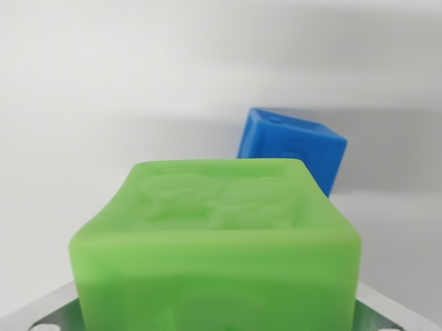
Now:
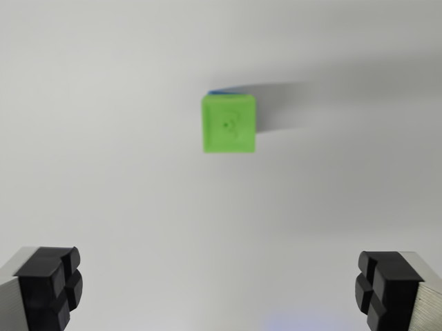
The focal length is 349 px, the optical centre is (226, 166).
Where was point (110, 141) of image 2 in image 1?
[56, 168]
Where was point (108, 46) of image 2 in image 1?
out of view
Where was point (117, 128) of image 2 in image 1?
[73, 148]
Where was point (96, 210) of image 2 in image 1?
[17, 279]
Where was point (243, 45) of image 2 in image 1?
[330, 35]
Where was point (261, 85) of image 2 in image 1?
[346, 113]
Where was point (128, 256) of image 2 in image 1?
out of view
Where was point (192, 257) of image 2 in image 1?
out of view
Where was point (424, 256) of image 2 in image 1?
out of view
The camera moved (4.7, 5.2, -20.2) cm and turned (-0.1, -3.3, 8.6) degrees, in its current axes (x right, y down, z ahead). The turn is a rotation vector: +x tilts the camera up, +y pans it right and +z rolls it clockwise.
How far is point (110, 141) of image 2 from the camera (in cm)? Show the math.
In image 1: (56, 168)
Lens distortion: small
Corrected for the turn = (56, 168) rotated by (0.1, 3.3, -8.6) degrees = (82, 191)
Shift in y = 191 - 141 = 50 px
Pixels from centre = 191 - 166 = 25 px
Depth = (focal length * move down - pixels from centre * move ahead) / shift = (349 * 5.2 - 25 * (-20.2)) / 50 = (1814.8 - (-505)) / 50 = 2319.8 / 50 = 46.4 cm
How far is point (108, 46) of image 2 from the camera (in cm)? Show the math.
In image 1: out of view, so can't triangulate
Estimated depth ≈ 43.1 cm
